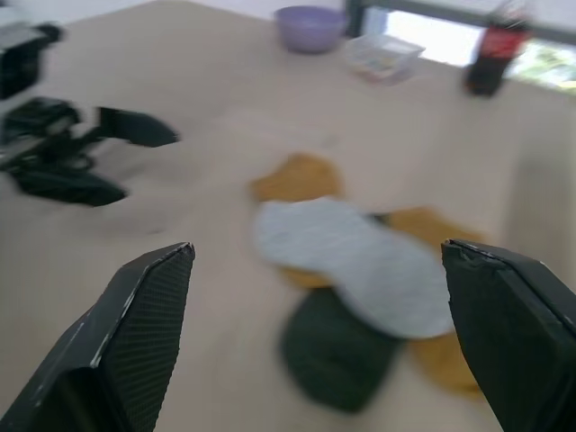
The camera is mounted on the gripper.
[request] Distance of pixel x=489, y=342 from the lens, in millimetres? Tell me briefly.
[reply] The distance from the camera to pixel x=489, y=342 is 75 mm.
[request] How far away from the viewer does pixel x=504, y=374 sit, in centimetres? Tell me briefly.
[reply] The camera is separated from pixel x=504, y=374 by 6.9 cm.
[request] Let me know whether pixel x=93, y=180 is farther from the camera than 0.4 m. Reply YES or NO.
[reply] NO.
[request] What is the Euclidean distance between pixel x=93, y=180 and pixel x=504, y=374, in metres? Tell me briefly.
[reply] The Euclidean distance from pixel x=93, y=180 to pixel x=504, y=374 measures 0.254 m.
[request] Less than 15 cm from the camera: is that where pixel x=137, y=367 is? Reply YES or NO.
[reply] YES.
